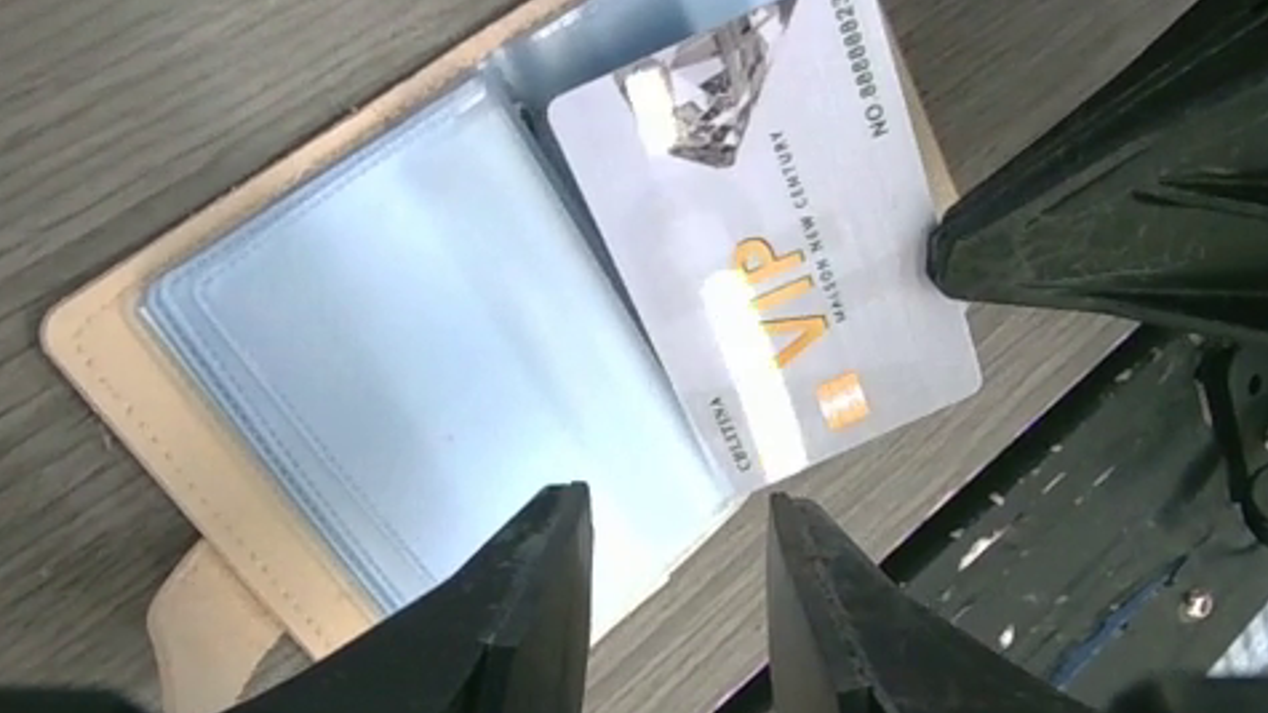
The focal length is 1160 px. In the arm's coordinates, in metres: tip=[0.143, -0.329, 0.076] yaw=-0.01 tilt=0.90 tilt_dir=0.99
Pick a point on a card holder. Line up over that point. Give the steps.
Card holder: at (364, 303)
Where the gripper would land: (490, 439)
Offset right in the image ~ -0.020 m
Offset up in the image ~ 0.024 m
Image right, in the arm's axes = (cos(yaw), sin(yaw)) = (cos(-0.01), sin(-0.01)) = (1.000, -0.010)
Image up, in the arm's axes = (-sin(yaw), cos(yaw)) = (0.010, 1.000)
Move = offset right * image right + offset up * image up = -0.020 * (1.000, -0.010) + 0.024 * (0.010, 1.000) = (-0.020, 0.024) m
Goal = tip + move = (0.143, -0.329) + (-0.020, 0.024) = (0.123, -0.305) m
Distance to move = sqrt((-0.020)**2 + 0.024**2) = 0.031 m
Lined up already (within 0.02 m)? 0.031 >= 0.02, so no
